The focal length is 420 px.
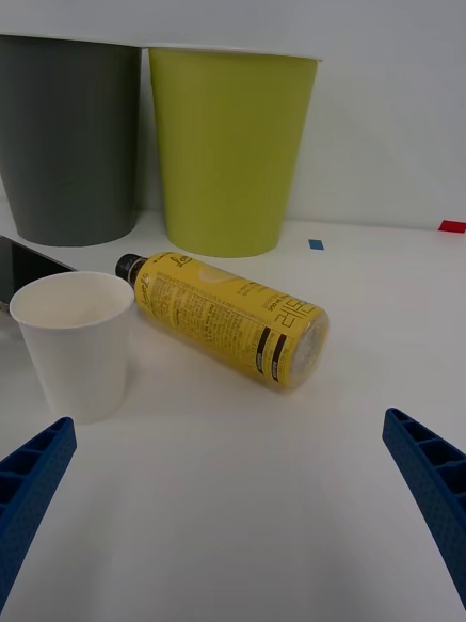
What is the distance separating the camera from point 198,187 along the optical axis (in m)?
0.49

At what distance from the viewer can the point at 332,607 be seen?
0.20m

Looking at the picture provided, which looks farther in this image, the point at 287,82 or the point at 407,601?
the point at 287,82

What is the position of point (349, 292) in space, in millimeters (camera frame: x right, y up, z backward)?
(131, 21, -472)

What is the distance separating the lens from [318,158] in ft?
2.08

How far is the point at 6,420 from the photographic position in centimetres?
27.6

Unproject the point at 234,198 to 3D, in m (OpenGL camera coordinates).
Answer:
(0.001, 0.132, -0.491)

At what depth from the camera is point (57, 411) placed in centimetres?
27.5

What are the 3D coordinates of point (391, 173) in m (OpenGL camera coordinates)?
(0.247, 0.214, -0.645)

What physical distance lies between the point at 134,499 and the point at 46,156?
389 mm

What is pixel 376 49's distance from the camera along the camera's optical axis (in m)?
0.55

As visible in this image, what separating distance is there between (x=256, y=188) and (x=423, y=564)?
0.39 metres

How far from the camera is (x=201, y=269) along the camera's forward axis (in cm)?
34.6

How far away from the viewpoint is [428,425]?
303 millimetres

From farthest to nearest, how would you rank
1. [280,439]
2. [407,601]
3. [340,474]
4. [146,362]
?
[146,362], [280,439], [340,474], [407,601]

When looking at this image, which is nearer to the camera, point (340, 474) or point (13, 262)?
point (340, 474)

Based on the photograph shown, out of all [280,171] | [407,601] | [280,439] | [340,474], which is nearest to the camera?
[407,601]

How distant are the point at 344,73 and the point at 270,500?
0.56 m

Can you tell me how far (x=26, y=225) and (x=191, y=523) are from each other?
443 mm

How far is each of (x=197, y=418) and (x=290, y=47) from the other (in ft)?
1.68

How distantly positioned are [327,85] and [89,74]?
328mm

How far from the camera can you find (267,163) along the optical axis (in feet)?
1.56

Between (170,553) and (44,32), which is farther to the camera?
(44,32)
